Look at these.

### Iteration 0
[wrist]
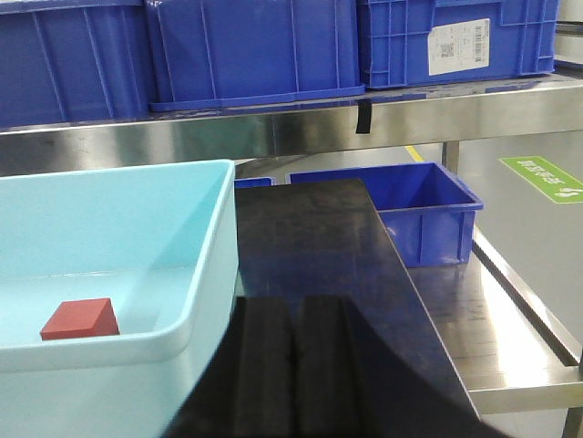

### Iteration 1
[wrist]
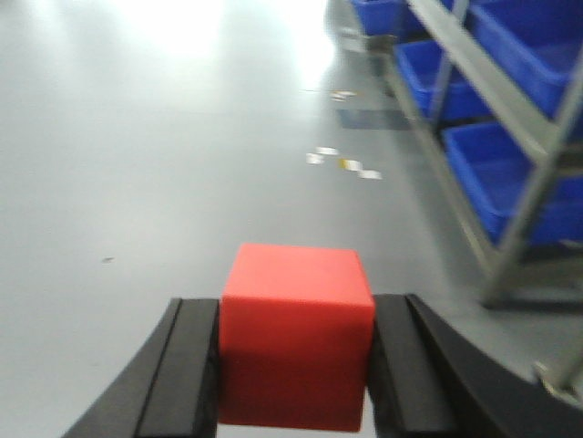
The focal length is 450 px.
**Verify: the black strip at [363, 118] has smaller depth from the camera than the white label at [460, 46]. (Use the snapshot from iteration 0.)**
Yes.

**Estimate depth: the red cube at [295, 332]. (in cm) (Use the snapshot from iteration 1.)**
10.6 cm.

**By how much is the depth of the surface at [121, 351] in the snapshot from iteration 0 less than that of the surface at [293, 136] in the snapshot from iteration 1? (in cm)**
176.0 cm.

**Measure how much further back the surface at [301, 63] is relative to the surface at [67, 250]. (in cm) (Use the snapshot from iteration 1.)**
109.0 cm.

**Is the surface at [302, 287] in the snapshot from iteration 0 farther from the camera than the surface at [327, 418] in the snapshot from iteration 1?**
Yes.

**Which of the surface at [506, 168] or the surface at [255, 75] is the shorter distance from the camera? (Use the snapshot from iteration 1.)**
The surface at [506, 168].

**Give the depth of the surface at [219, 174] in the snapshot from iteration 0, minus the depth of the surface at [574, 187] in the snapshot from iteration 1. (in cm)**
-85.1 cm.

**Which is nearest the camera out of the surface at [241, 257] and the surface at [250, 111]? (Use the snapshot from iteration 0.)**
The surface at [241, 257].

